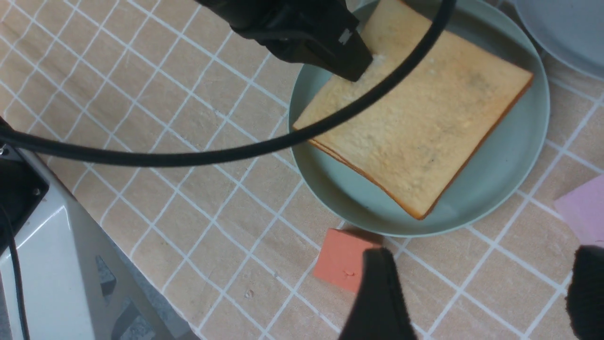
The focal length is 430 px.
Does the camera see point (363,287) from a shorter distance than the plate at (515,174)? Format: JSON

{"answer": true}

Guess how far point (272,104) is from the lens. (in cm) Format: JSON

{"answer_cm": 37.3}

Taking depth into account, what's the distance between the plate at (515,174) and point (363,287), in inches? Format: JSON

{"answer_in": 9.3}

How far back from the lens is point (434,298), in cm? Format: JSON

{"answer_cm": 30.4}

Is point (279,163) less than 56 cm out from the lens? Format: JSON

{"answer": true}

